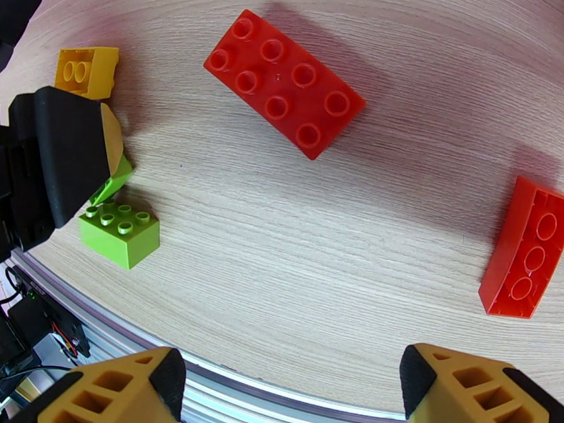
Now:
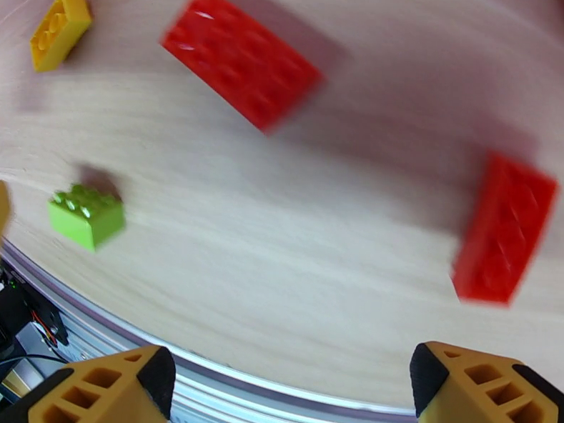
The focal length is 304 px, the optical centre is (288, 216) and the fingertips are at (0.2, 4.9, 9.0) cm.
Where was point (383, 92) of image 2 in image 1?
[420, 118]
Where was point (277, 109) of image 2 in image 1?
[325, 138]
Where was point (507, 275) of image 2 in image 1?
[531, 289]
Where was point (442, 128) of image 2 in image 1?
[473, 153]
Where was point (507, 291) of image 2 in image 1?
[530, 303]
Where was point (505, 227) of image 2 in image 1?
[529, 245]
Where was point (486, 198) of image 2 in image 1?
[512, 217]
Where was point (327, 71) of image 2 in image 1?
[369, 98]
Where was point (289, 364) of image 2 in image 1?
[321, 377]
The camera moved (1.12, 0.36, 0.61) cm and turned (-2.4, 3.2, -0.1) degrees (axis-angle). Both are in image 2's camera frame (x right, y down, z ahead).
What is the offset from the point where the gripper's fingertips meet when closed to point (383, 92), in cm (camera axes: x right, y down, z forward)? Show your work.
Same point in image 1: (420, 118)
Lens distortion: too large to triangulate
Depth by eye ≈ 11.0 cm
Right of the camera ≈ 3.8 cm
Down from the camera ≈ -5.0 cm
From the fingertips = (right, down, depth) − fingertips = (3.8, -5.0, 11.0) − (0.2, 4.9, 9.0) = (3.6, -9.9, 2.0) cm
Between the fingers? no
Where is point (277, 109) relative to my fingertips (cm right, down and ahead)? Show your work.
Same point in image 1: (325, 138)
Lens distortion: small
With the camera's turn undone = (325, 138) rotated by (2.4, -3.2, 0.1) degrees = (308, 125)
Shift in x = 308 − 277 = 31 px
Pixels from centre = 308 − 288 = 20 px
Depth = (focal length × move right − pixels from centre × move ahead) ÷ shift = (304 × 1.12 − 20 × 0.61) ÷ 31 = (340.48 − 12.2) ÷ 31 = 328.28 ÷ 31 = 10.6 cm
Right of the camera ≈ -0.4 cm
Down from the camera ≈ -3.9 cm
From the fingertips = (right, down, depth) − fingertips = (-0.4, -3.9, 10.6) − (0.2, 4.9, 9.0) = (-0.6, -8.8, 1.6) cm
Between the fingers? no
